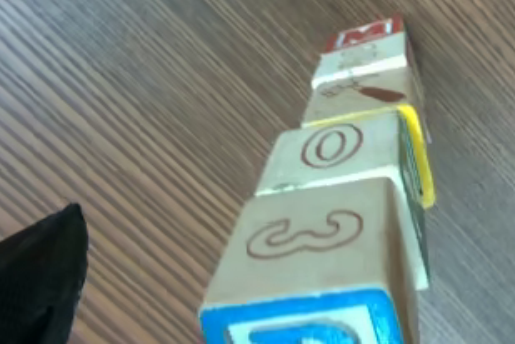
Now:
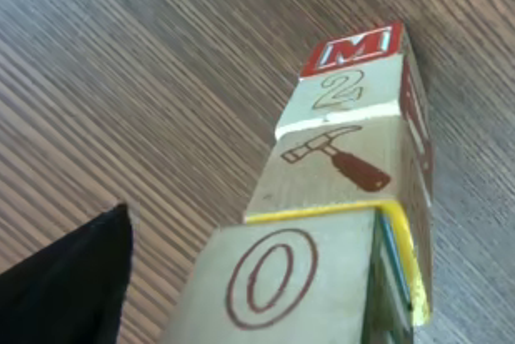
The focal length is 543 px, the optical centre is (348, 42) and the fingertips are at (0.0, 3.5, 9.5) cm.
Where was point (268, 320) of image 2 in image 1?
[334, 162]
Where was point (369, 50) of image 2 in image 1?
[376, 33]
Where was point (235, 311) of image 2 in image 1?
[310, 161]
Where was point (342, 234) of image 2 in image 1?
[377, 122]
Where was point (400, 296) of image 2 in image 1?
[416, 179]
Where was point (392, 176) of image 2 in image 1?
[405, 94]
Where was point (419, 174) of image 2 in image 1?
[421, 110]
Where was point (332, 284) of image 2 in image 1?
[375, 143]
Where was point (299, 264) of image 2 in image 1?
[349, 138]
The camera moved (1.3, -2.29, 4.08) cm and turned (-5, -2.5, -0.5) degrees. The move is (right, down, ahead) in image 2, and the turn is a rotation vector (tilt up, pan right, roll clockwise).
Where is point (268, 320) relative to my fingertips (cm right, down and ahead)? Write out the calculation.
Match in image 1: (334, 162)
Lens distortion: small
With the camera's turn undone = (334, 162) rotated by (5, 2.5, 0.5) degrees = (357, 113)
Disparity in y = 113 − 320 = -207 px
Pixels from centre = 113 − 42 = 71 px
Depth = (focal length × move down − pixels from centre × move ahead) / disparity = (543 × (-2.29) − 71 × 4.08) / (-207) = (-1243.47 − 289.68) / (-207) = -1533.15 / (-207) = 7.4 cm
Right of the camera = (x − centre x) × depth / focal length = (268 − 348) × 7.4 / 543 = -1.1 cm
Down from the camera = (y − centre y) × depth / focal length = (320 − 42) × 7.4 / 543 = 3.8 cm
Offset = (right, down, depth) − fingertips = (-1.1, 3.8, 7.4) − (0.0, 3.5, 9.5) = (-1.1, 0.3, -2.1) cm
If I closed now, would that point be between the fingertips? yes
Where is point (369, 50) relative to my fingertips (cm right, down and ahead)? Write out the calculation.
Match in image 1: (376, 33)
Lens distortion: small
With the camera's turn undone = (376, 33) rotated by (5, 2.5, 0.5) degrees = (400, -14)
Disparity in y = -14 − 50 = -64 px
Pixels from centre = -14 − 42 = -56 px
Depth = (focal length × move down − pixels from centre × move ahead) / disparity = (543 × (-2.29) − (-56) × 4.08) / (-64) = (-1243.47 − (-228.48)) / (-64) = -1014.99 / (-64) = 15.9 cm
Right of the camera = (x − centre x) × depth / focal length = (369 − 348) × 15.9 / 543 = 0.6 cm
Down from the camera = (y − centre y) × depth / focal length = (50 − 42) × 15.9 / 543 = 0.2 cm
Offset = (right, down, depth) − fingertips = (0.6, 0.2, 15.9) − (0.0, 3.5, 9.5) = (0.6, -3.3, 6.4) cm
If I closed now, would that point be between the fingertips? no
